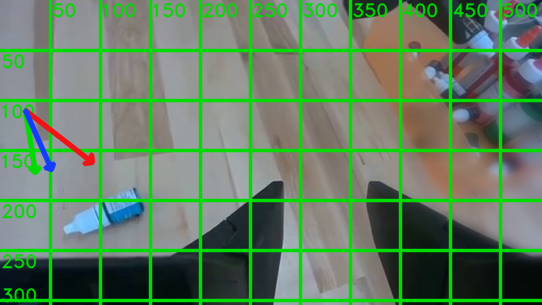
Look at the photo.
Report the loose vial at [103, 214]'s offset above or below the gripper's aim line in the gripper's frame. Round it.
down by 6 centimetres
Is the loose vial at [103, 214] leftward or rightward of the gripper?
left
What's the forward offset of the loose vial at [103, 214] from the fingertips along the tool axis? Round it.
~8 centimetres
